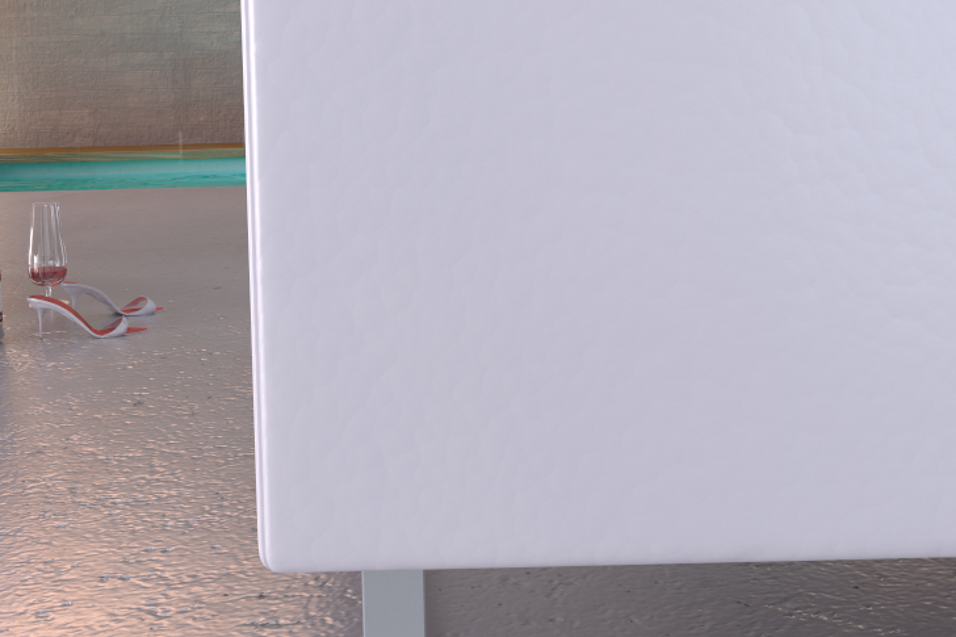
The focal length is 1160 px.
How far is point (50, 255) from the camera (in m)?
2.62
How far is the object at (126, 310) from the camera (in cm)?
251.3
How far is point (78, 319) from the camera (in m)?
2.28
